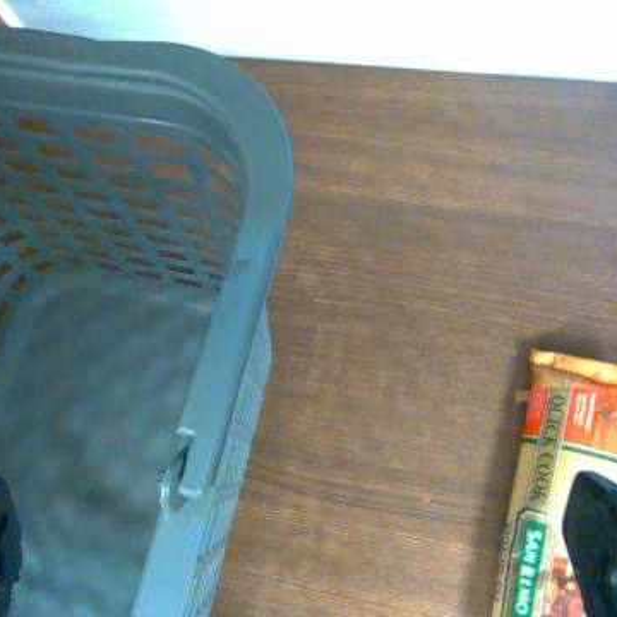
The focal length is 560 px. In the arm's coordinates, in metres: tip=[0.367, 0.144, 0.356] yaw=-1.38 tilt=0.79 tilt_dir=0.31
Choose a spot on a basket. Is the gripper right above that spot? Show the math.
Basket: pixel (21, 185)
Where the gripper would land: (349, 502)
Gap right in the picture ~ -0.204 m
Gap up in the picture ~ 0.195 m
Picture right, in the arm's axes = (cos(yaw), sin(yaw)) = (cos(-1.38), sin(-1.38)) = (0.190, -0.982)
Picture up, in the arm's axes = (-sin(yaw), cos(yaw)) = (0.982, 0.190)
Move = gap right * picture right + gap up * picture up = -0.204 * (0.190, -0.982) + 0.195 * (0.982, 0.190) = (0.153, 0.237) m
Goal = tip + move = (0.367, 0.144) + (0.153, 0.237) = (0.520, 0.381) m
Length of the move = sqrt(0.153**2 + 0.237**2) = 0.282 m
Lined up (within 0.02 m)? 0.282 >= 0.02, so no
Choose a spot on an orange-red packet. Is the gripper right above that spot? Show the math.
Orange-red packet: pixel (588, 429)
Where the gripper would land: (349, 502)
Gap right in the picture ~ 0.171 m
Gap up in the picture ~ 0.049 m
Picture right, in the arm's axes = (cos(yaw), sin(yaw)) = (cos(-1.38), sin(-1.38)) = (0.190, -0.982)
Picture up, in the arm's axes = (-sin(yaw), cos(yaw)) = (0.982, 0.190)
Move = gap right * picture right + gap up * picture up = 0.171 * (0.190, -0.982) + 0.049 * (0.982, 0.190) = (0.081, -0.159) m
Goal = tip + move = (0.367, 0.144) + (0.081, -0.159) = (0.448, -0.015) m
Length of the move = sqrt(0.081**2 + (-0.159)**2) = 0.178 m
Lined up (within 0.02 m)? 0.178 >= 0.02, so no
